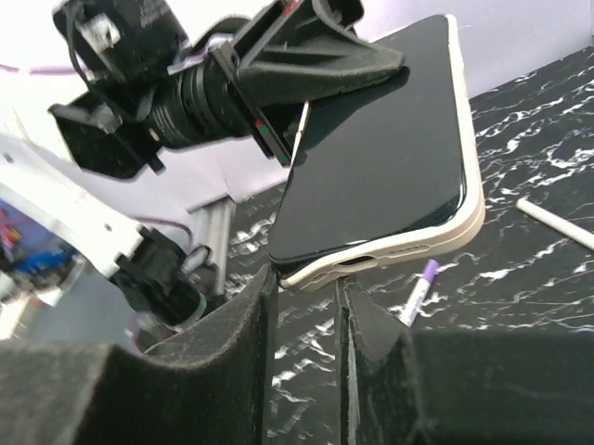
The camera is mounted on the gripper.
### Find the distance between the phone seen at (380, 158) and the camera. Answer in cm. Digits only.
14.0

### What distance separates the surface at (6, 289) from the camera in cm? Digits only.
93.1

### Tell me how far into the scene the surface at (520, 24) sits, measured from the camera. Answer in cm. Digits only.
66.6

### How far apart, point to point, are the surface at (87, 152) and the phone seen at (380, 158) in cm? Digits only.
27.4

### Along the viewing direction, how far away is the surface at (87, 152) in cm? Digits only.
33.1

